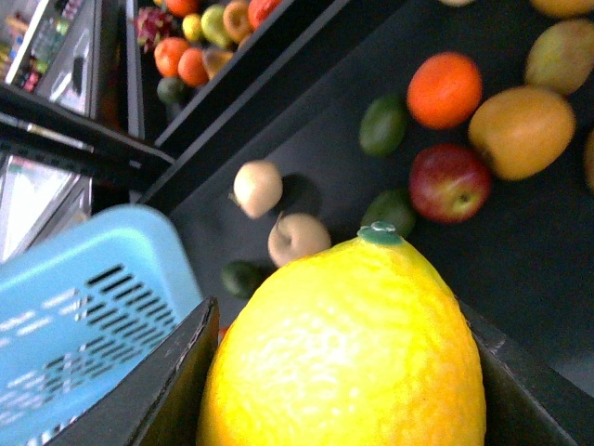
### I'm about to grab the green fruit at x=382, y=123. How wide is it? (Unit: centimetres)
5.8 centimetres

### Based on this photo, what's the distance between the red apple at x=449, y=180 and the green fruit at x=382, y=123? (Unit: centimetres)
13.1 centimetres

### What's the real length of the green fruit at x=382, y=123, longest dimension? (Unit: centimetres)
8.3 centimetres

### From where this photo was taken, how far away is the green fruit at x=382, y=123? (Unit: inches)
18.0 inches

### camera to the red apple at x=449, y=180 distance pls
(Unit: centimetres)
36.6 centimetres

